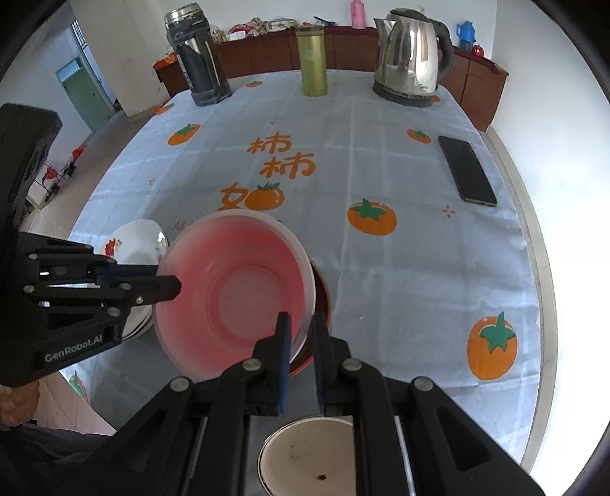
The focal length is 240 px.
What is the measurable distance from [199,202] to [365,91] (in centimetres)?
47.4

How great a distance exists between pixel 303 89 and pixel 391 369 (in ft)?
1.942

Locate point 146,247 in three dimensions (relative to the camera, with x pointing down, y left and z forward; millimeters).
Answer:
(-20, 217, 283)

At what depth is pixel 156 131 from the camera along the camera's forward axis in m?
0.512

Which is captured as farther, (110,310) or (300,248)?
(300,248)

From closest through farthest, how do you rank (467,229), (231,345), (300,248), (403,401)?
(403,401) < (300,248) < (231,345) < (467,229)

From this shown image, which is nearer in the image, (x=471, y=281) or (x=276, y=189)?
(x=471, y=281)

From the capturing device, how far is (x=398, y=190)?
29.8 centimetres

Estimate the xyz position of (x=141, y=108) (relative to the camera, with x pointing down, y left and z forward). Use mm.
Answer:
(-2472, 2555, 2535)

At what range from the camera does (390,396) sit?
0.066 metres

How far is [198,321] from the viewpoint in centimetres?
16.9

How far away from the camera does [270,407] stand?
0.066 meters

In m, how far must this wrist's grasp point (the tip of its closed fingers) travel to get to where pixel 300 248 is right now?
0.045

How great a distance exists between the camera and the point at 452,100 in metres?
0.428

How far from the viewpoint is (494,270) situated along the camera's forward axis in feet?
0.745

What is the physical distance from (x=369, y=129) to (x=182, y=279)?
15.63 inches

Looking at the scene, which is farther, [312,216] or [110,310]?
[312,216]

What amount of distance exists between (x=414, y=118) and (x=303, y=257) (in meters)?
0.456

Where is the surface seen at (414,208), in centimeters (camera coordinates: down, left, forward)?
(-7.1, -15.7, 28.2)

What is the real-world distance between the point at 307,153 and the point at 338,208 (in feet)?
0.417

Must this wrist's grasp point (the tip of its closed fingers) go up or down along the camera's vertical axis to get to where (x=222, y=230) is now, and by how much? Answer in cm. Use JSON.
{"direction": "up", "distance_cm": 5.8}

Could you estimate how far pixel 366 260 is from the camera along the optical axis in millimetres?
259

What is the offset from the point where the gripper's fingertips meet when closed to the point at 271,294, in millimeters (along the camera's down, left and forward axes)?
(-11, 22, 46)

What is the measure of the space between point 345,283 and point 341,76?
2.031ft

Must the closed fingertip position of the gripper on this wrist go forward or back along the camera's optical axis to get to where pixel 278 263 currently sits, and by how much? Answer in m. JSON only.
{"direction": "forward", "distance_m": 0.038}

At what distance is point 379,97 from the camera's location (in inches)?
16.97

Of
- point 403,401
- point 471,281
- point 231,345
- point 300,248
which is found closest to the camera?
point 403,401
